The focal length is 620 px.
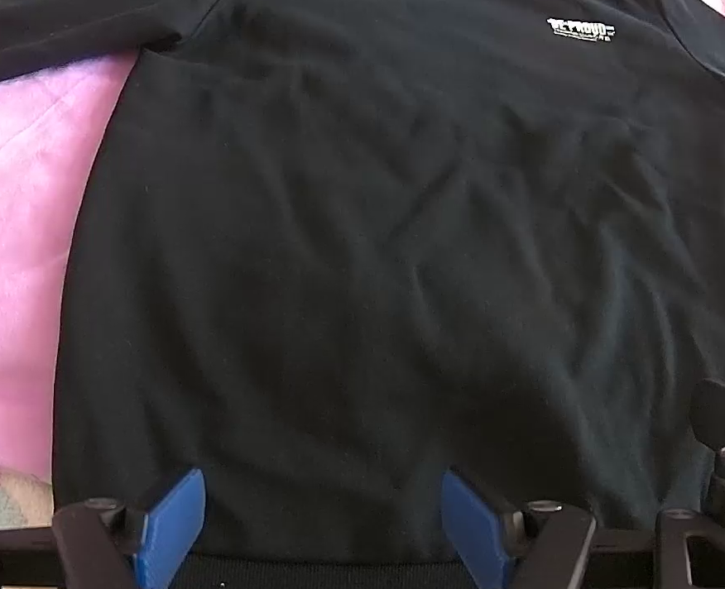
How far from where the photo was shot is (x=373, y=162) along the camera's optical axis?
1.660 ft

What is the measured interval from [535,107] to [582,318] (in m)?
0.23

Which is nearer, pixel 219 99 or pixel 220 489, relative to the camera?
pixel 220 489

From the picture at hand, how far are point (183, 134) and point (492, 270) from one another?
285 mm

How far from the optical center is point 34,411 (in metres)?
0.40

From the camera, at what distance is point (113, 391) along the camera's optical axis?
1.312 ft

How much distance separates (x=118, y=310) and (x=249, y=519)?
0.18 meters

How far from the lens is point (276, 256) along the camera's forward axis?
0.46 metres

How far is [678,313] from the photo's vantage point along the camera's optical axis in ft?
1.44

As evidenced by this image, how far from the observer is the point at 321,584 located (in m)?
0.36

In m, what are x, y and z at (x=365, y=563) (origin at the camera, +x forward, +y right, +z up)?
(0.365, 0.003, -0.170)

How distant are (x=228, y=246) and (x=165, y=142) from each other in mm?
126

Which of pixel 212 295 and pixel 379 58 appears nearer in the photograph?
pixel 212 295

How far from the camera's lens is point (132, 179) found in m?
0.48

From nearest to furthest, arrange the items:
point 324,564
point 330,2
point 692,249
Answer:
point 324,564, point 692,249, point 330,2

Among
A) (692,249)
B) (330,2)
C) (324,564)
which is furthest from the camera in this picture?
(330,2)

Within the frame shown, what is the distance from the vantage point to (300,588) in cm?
35.8

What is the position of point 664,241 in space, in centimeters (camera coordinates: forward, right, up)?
(47.1, 25.2, 4.7)

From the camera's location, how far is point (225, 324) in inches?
16.85

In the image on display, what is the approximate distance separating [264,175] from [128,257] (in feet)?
0.42

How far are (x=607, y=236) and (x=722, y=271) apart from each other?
10.8cm

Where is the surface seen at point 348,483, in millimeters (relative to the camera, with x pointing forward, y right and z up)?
(384, -9, -121)

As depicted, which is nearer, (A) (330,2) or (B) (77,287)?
(B) (77,287)
